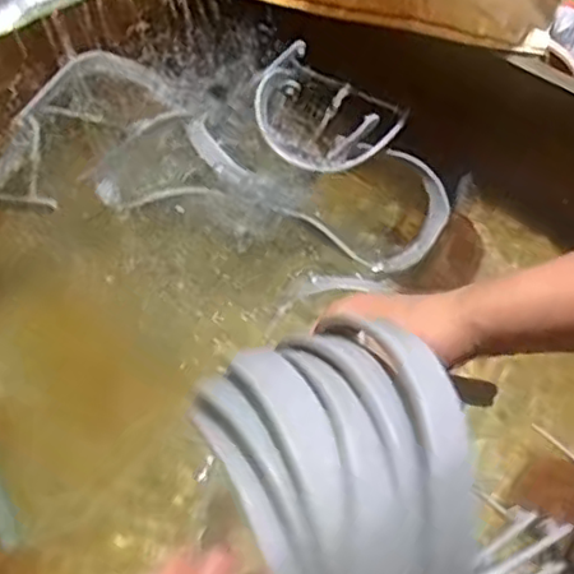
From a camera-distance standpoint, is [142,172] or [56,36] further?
[56,36]

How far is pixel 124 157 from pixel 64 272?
0.181 meters

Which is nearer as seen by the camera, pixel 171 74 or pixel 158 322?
pixel 158 322

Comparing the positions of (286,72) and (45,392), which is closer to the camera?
(45,392)

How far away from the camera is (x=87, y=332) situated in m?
0.797

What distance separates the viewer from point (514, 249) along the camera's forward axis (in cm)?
89.2

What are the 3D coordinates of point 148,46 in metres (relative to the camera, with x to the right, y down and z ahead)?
(-0.182, -0.316, 1.022)

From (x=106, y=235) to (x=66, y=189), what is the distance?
0.092 m

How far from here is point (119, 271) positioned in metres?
0.801

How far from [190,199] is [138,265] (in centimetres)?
10.9

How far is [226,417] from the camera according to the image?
0.342 m

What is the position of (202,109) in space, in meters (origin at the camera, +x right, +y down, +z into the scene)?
(-0.104, -0.220, 0.954)

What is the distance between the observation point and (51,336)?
798mm

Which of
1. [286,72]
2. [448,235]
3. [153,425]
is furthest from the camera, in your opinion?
[286,72]

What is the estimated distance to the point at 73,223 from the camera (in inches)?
33.81

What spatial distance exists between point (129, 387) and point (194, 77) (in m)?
0.418

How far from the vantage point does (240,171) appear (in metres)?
0.888

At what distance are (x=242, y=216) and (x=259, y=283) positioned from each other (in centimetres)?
9.3

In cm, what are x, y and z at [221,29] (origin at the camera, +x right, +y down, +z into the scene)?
(-8.5, -33.7, 101.4)

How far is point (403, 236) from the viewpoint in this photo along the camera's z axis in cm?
89.4

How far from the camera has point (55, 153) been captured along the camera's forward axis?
3.028ft

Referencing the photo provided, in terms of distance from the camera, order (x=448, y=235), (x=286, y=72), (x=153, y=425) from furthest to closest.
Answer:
(x=286, y=72), (x=448, y=235), (x=153, y=425)

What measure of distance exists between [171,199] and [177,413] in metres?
0.247
